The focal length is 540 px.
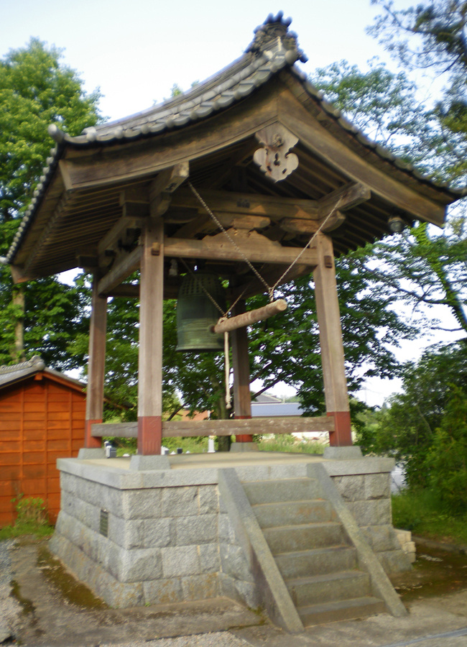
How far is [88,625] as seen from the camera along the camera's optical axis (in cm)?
418

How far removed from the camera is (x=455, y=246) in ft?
35.7

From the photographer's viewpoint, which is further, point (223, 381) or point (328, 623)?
point (223, 381)

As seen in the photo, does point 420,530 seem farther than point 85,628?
Yes

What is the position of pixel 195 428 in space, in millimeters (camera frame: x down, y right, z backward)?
(1052, -384, -5359)

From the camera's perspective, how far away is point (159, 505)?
16.0 feet

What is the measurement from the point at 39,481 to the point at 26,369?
7.86 feet

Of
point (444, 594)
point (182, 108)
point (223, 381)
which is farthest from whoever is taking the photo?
point (223, 381)

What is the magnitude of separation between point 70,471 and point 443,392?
8.10 metres

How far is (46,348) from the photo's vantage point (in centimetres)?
1608

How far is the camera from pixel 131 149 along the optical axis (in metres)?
4.88

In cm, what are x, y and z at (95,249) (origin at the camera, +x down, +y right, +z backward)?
(-106, -198, -770)

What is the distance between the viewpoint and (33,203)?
5590 millimetres

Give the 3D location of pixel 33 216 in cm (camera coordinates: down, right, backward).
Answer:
(-116, -217, -580)

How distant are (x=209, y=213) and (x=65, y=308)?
11.4 meters

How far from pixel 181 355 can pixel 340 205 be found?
6.48m

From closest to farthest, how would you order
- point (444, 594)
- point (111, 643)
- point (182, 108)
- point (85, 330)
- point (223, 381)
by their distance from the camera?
point (111, 643), point (444, 594), point (182, 108), point (223, 381), point (85, 330)

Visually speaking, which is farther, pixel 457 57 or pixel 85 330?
pixel 85 330

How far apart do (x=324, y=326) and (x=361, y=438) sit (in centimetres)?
620

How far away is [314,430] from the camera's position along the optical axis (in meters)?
5.90

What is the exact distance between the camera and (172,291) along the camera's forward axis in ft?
26.1

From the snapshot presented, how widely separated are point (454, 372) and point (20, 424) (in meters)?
9.29

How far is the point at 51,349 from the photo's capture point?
16.1m
